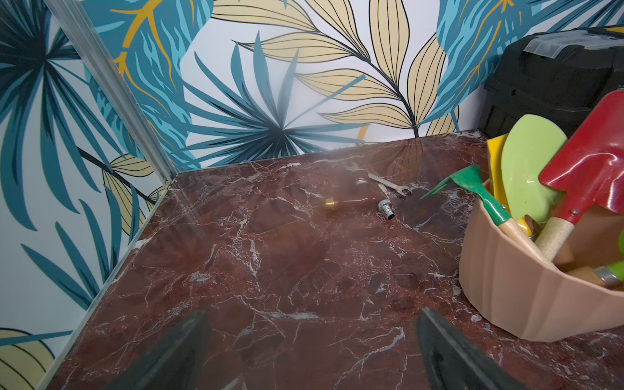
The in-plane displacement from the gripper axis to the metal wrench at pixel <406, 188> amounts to 18 cm to the right and 9 cm down.
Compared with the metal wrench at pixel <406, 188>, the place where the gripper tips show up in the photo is lower.
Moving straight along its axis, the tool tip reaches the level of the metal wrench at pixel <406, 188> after 31 cm.
